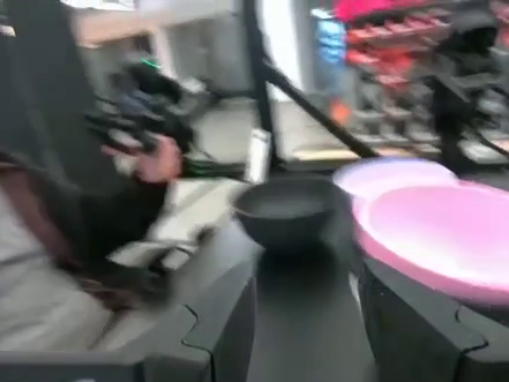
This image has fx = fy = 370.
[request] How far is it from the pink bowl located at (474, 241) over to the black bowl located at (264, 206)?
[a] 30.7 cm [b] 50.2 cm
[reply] a
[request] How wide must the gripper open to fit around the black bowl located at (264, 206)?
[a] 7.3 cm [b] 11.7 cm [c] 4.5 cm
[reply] b
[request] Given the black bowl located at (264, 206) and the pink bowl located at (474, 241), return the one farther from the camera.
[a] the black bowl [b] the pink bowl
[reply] a
